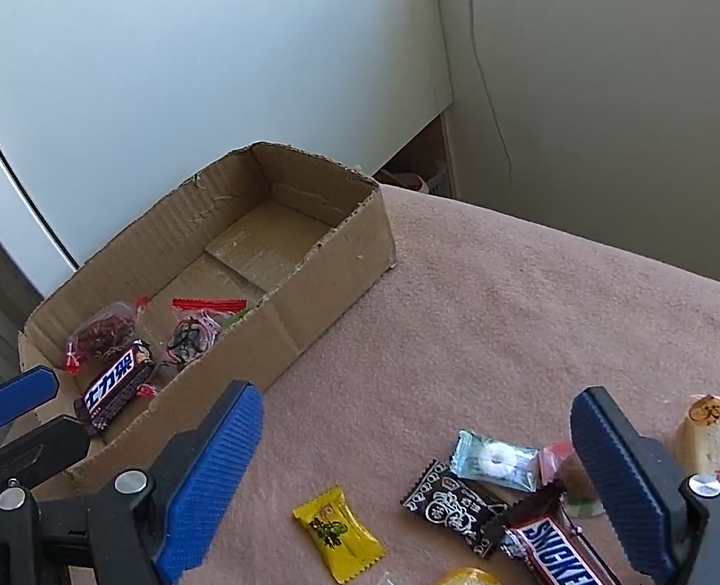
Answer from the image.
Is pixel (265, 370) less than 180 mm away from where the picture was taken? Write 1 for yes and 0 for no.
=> 0
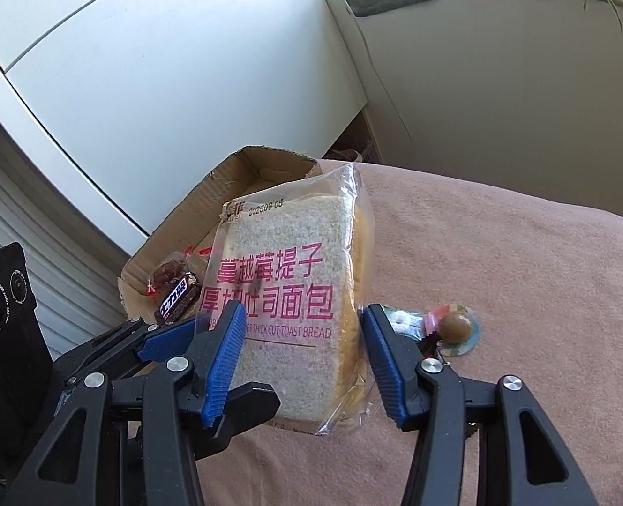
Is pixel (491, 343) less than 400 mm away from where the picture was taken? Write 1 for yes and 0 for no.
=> 1
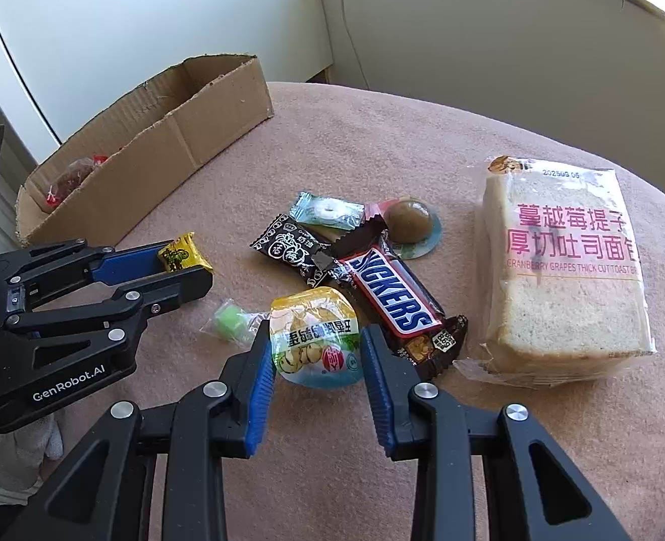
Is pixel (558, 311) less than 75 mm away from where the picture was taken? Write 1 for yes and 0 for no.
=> 0
